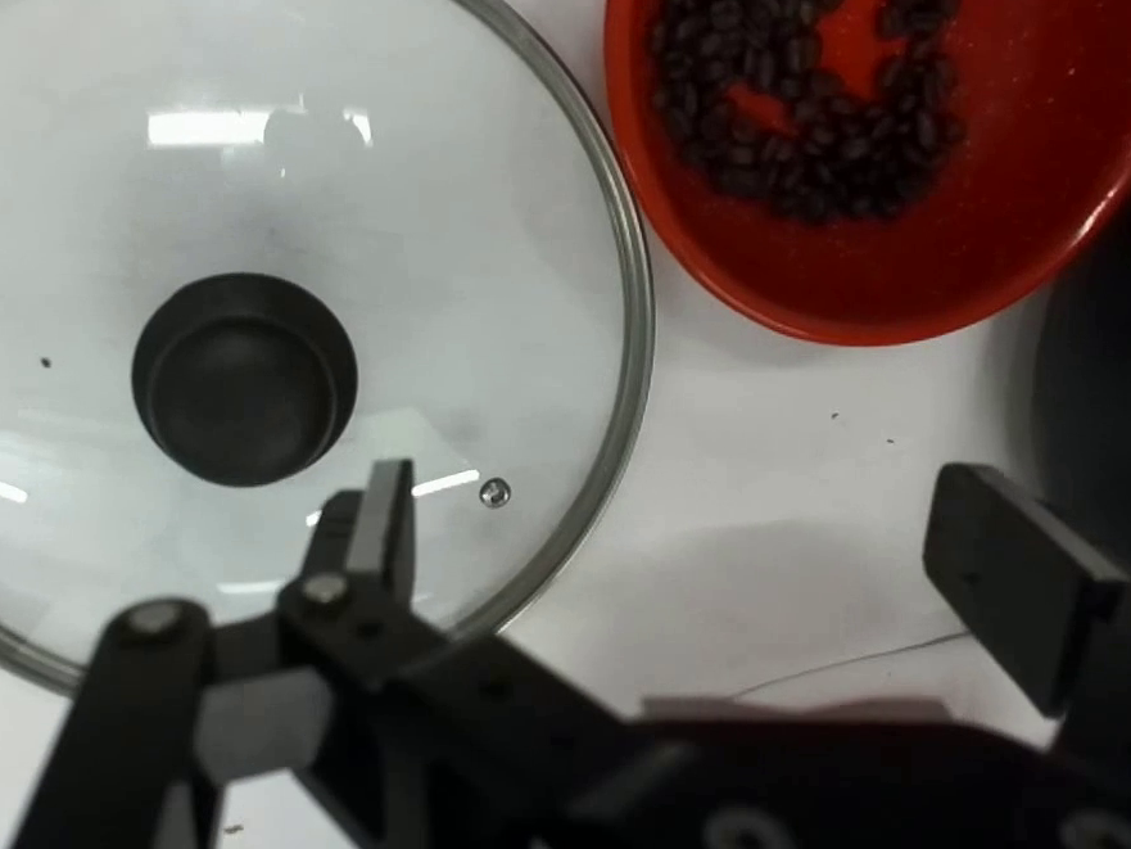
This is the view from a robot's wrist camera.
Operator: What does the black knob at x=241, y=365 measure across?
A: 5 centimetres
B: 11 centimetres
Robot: A: 5 centimetres
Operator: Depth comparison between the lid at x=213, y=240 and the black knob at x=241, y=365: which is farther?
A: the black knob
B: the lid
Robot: B: the lid
